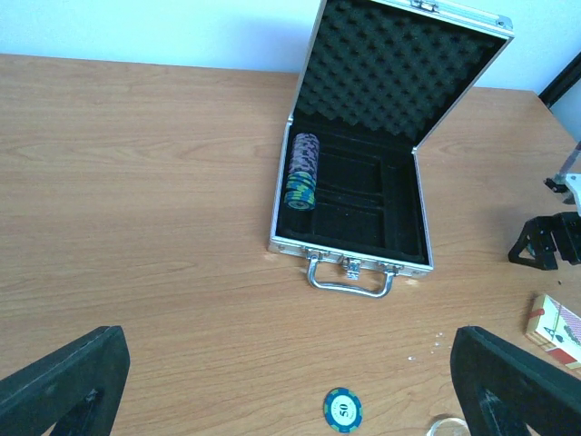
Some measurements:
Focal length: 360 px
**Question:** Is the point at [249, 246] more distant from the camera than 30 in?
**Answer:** No.

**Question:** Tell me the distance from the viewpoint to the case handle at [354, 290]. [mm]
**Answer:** 421 mm.

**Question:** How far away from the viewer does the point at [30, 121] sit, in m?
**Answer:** 0.469 m.

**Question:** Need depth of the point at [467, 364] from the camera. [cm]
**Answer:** 8.7 cm.

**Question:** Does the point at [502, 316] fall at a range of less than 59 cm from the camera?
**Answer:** Yes.

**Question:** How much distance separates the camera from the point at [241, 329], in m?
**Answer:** 0.376 m.

